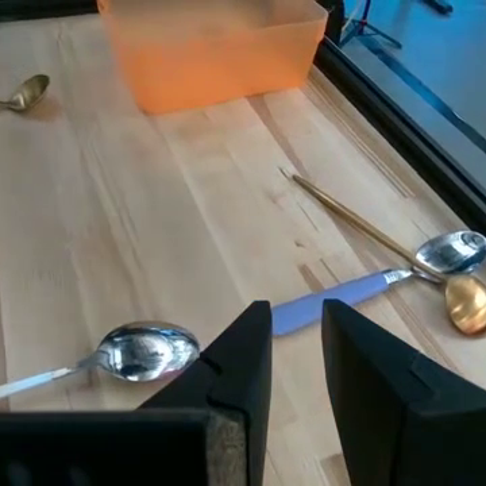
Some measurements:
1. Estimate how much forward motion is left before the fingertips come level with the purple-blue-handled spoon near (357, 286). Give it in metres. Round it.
0.16 m or so.
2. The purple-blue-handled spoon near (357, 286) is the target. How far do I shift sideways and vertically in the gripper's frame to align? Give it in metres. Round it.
You'd move 0.05 m to the right and 0.07 m down.
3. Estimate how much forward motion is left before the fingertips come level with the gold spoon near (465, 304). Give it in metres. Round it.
0.14 m or so.
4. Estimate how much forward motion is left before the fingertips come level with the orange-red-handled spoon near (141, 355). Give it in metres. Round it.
0.11 m or so.
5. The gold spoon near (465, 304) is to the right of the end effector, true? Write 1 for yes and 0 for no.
1
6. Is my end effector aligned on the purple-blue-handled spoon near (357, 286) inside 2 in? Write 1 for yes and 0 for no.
0
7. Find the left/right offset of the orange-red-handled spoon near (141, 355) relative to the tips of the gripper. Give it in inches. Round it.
3 in to the left, more or less.
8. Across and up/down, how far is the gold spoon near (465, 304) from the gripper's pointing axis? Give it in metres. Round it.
Aligning the claw with the gold spoon near (465, 304) in the gripper frame takes 0.12 m to the right and 0.07 m down.
